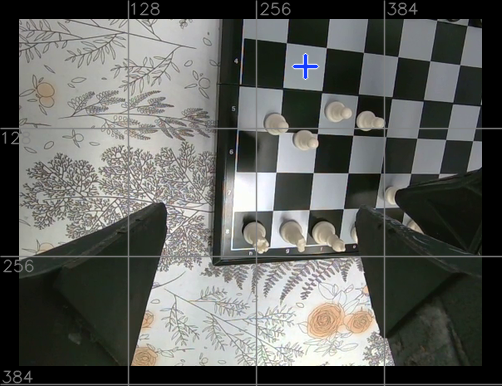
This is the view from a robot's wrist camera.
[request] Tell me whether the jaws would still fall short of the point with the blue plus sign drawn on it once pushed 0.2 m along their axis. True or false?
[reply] False
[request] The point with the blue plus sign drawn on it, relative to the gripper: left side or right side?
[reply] right
